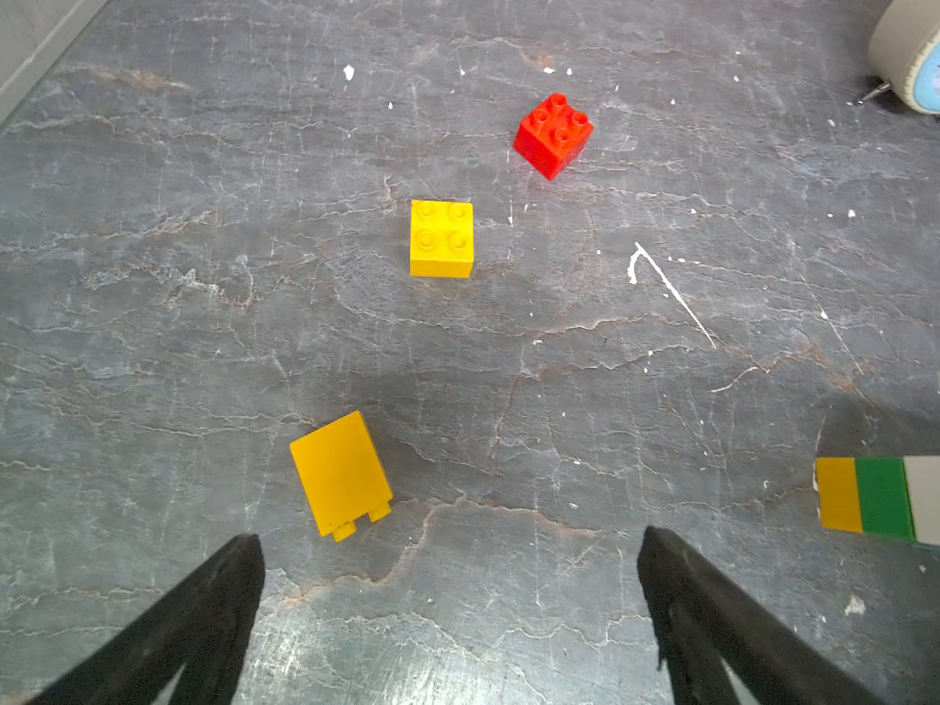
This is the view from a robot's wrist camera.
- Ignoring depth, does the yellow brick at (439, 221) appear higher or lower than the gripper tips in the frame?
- Higher.
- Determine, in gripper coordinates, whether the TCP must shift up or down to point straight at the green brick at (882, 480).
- Down.
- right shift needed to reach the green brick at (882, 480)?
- Yes.
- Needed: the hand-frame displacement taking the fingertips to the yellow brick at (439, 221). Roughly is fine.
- Left by 1cm, up by 5cm and forward by 14cm.
